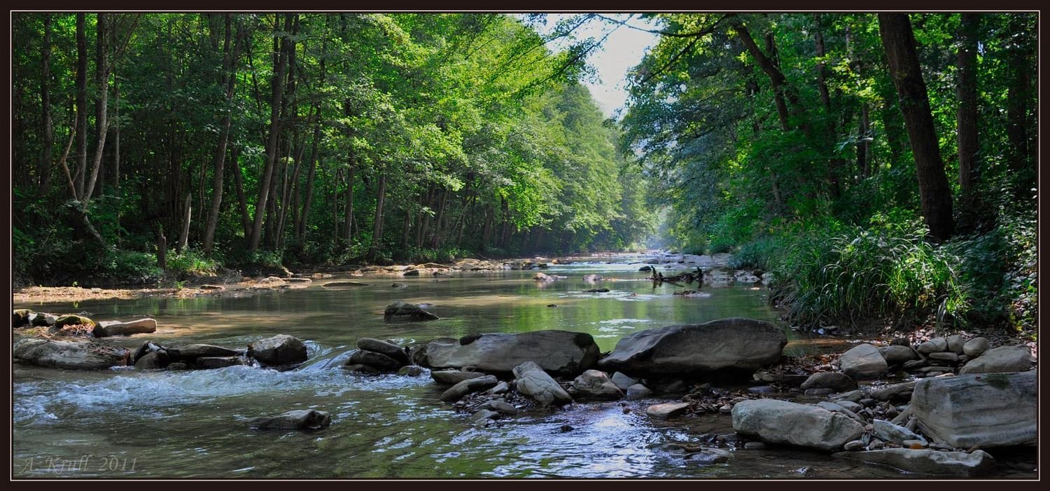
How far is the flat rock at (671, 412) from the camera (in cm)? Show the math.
Endpoints: (645, 410), (690, 405)
Real span ~ 34.1 cm
Span in pixels = sqrt((690 - 645)**2 + (410 - 405)**2) = 45 px
Focal length ~ 670 px
Depth = focal length * real span / span in pixels = 670 * 34.1 / 45 = 507.7 cm
